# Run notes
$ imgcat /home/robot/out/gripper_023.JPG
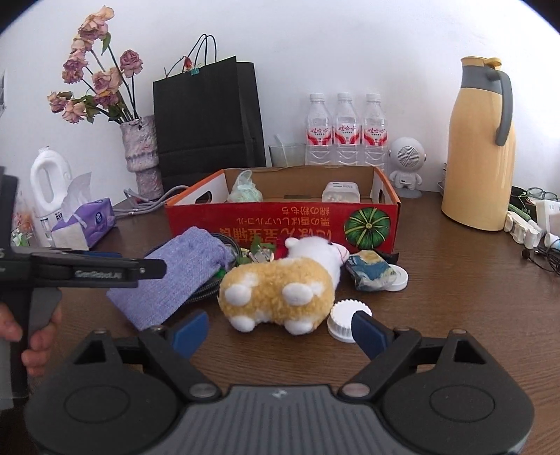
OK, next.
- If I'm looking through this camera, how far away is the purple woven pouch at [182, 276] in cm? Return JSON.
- {"result_cm": 25.4}
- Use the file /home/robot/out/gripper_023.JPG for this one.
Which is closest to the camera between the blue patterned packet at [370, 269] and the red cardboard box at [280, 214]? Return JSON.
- {"result": "blue patterned packet"}
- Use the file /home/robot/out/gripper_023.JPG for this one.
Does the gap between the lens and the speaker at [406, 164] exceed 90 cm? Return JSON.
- {"result": false}
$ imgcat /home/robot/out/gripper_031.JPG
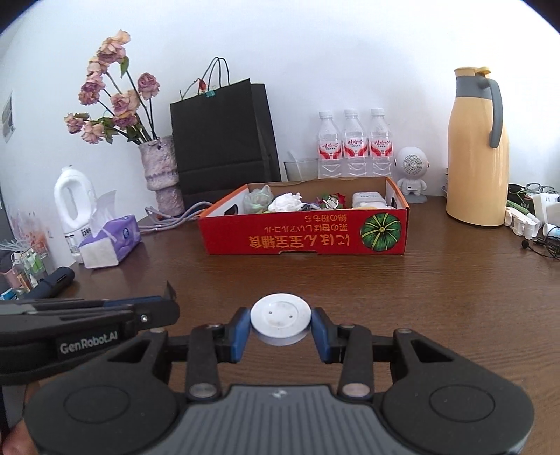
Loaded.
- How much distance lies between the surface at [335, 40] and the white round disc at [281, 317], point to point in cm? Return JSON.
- {"result_cm": 66.8}
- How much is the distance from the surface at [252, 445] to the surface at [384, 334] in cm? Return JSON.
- {"result_cm": 21.8}
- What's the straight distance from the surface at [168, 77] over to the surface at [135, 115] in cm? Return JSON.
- {"result_cm": 19.9}
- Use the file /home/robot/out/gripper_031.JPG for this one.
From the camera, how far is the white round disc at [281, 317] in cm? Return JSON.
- {"result_cm": 14.6}
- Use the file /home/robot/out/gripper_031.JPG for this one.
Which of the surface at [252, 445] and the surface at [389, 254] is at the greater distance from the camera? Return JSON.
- {"result": "surface at [389, 254]"}
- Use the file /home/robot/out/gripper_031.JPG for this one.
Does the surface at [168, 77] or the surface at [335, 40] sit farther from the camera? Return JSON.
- {"result": "surface at [168, 77]"}
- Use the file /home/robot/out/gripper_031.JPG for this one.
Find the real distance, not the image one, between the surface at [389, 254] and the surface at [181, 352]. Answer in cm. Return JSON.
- {"result_cm": 33.2}
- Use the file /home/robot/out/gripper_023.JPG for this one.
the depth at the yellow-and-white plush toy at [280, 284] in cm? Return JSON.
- {"result_cm": 20.2}
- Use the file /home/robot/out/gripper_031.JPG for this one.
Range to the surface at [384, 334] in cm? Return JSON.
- {"result_cm": 22.6}
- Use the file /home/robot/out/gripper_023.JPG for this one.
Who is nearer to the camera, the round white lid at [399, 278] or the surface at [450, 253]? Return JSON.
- {"result": "round white lid at [399, 278]"}
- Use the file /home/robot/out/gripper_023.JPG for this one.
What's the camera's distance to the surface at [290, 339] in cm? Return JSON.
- {"result_cm": 21.7}
